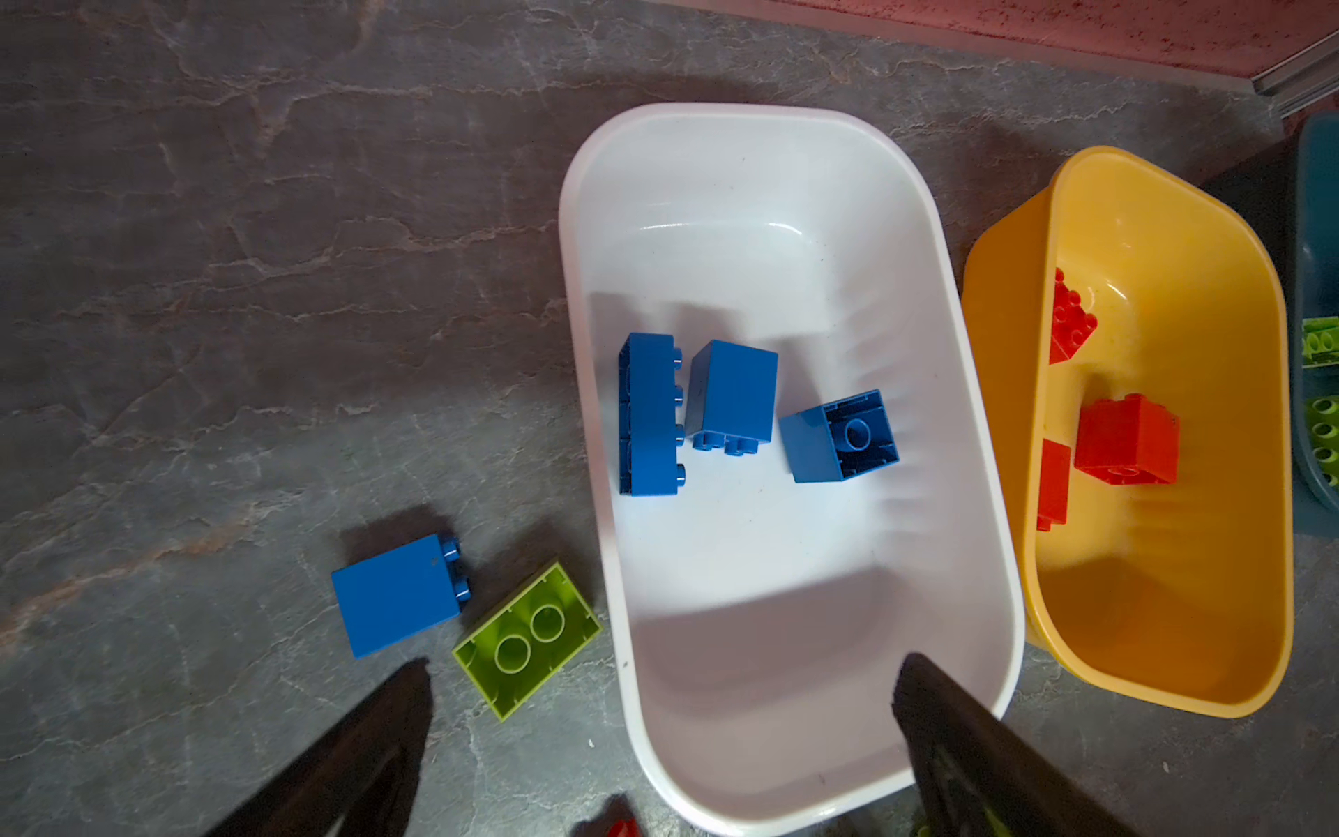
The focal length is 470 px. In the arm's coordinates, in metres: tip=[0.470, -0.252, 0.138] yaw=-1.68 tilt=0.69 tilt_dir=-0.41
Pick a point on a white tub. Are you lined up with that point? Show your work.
White tub: at (724, 182)
Going straight down, the gripper lands at: (616, 622)
Error right in the image ≈ 0.053 m
Error up in the image ≈ 0.175 m
Image right, in the arm's axes = (cos(yaw), sin(yaw)) = (cos(-1.68), sin(-1.68)) = (-0.109, -0.994)
Image up, in the arm's axes = (-sin(yaw), cos(yaw)) = (0.994, -0.109)
Move = error right · image right + error up · image up = 0.053 · (-0.109, -0.994) + 0.175 · (0.994, -0.109) = (0.168, -0.072) m
New position = tip + move = (0.470, -0.252) + (0.168, -0.072) = (0.638, -0.324) m
Distance to move = √(0.168² + (-0.072)²) = 0.183 m
Lined up (within 0.02 m)? 0.183 ≥ 0.02, so no
